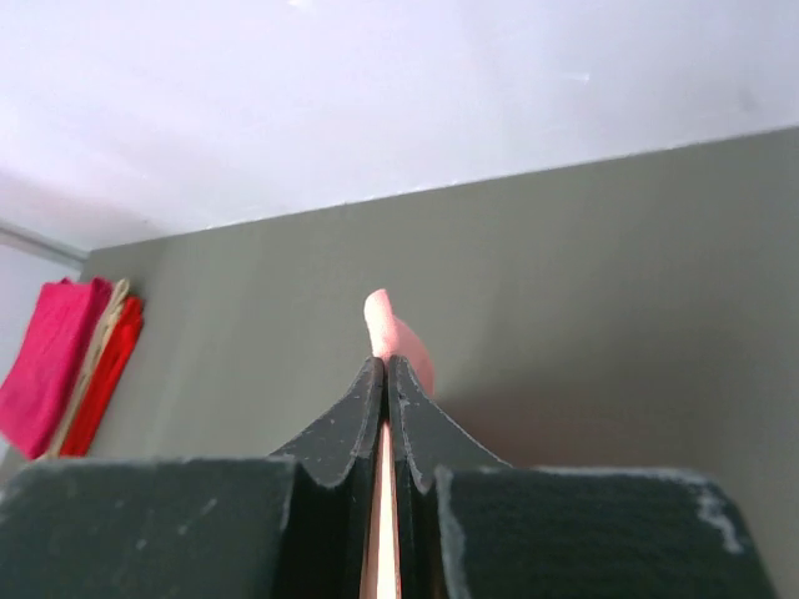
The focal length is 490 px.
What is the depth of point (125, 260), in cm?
69.2
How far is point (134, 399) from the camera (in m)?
0.533
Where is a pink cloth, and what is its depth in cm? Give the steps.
Location: (38, 387)
Opposite edges: (13, 444), (79, 285)
Apparent size = sqrt((79 - 13)**2 + (444 - 285)**2) = 172 px
Physical size ~ 20.9 cm
Depth = focal length * physical size / apparent size = 490 * 20.9 / 172 = 59.5 cm
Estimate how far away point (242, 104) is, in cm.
31.5
